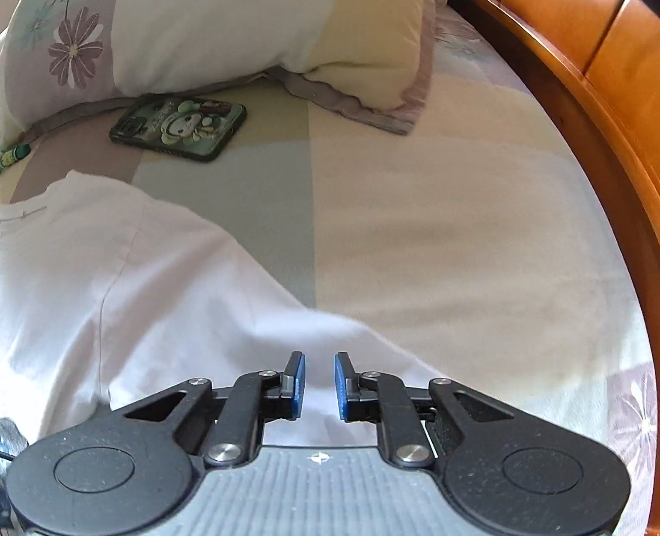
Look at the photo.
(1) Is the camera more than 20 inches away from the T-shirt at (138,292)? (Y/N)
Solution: N
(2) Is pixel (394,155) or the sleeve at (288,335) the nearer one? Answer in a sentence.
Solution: For pixel (394,155) versus the sleeve at (288,335), closer to the camera is the sleeve at (288,335).
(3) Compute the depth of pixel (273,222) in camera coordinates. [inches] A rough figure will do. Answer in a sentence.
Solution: Pixel (273,222) appears at a camera distance of 9 inches.
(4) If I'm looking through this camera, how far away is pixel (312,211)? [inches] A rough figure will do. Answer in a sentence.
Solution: The distance between the camera and pixel (312,211) comes out to 9 inches.
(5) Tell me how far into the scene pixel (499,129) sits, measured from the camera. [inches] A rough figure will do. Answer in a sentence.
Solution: In camera coordinates, pixel (499,129) has a depth of 11 inches.
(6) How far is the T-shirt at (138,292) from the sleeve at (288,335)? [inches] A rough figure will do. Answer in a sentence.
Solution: Between the T-shirt at (138,292) and the sleeve at (288,335), the distance is 5 inches.
